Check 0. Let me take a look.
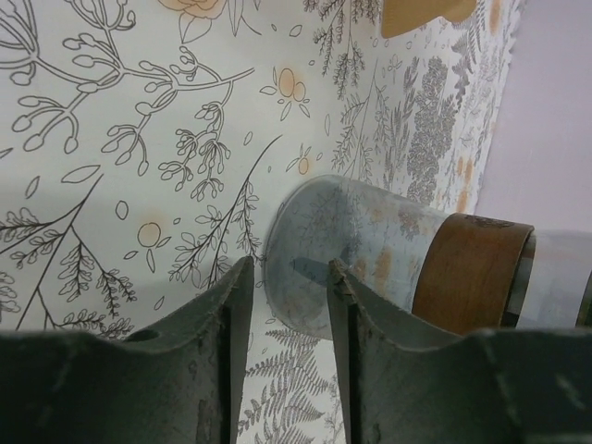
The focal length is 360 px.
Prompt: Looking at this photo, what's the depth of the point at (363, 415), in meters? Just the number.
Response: 0.078

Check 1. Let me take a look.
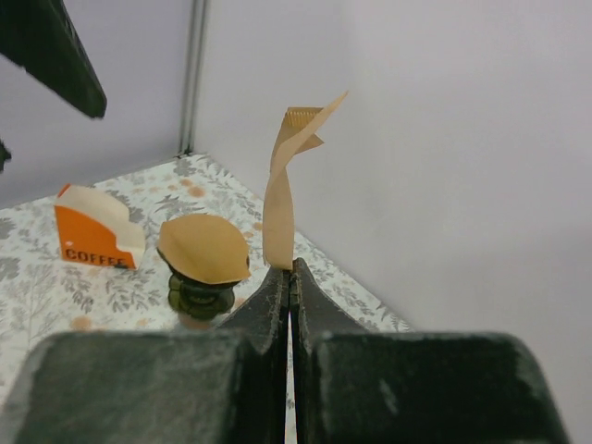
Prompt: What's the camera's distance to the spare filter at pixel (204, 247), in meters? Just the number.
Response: 0.479

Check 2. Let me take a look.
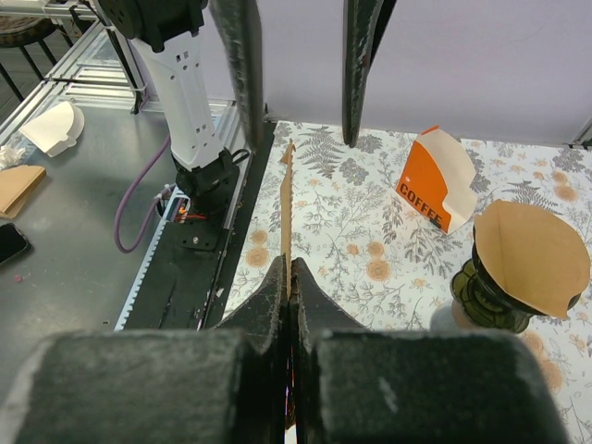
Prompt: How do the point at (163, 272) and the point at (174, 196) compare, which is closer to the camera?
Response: point at (163, 272)

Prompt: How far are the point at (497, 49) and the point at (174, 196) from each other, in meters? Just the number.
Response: 0.671

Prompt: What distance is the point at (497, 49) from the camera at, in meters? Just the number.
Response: 0.676

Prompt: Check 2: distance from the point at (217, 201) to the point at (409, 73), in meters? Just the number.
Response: 0.471

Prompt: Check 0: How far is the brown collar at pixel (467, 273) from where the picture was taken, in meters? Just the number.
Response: 0.129

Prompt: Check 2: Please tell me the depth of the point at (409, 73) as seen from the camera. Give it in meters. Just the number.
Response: 0.739

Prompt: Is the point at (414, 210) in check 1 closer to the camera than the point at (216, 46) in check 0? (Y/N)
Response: N

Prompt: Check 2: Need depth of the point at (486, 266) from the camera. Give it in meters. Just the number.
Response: 0.342

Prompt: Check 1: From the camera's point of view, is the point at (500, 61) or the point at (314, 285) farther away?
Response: point at (500, 61)

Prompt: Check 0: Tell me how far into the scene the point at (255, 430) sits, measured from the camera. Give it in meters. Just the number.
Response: 0.201

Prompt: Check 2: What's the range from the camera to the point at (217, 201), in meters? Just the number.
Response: 0.639

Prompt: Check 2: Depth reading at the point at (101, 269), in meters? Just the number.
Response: 0.603

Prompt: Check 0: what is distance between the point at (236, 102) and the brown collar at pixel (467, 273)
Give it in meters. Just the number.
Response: 0.111

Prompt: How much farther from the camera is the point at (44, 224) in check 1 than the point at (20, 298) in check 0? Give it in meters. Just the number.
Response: 0.580

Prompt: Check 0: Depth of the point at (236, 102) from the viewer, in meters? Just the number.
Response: 0.149

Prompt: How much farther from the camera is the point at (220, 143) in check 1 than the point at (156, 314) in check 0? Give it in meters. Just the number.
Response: 0.801

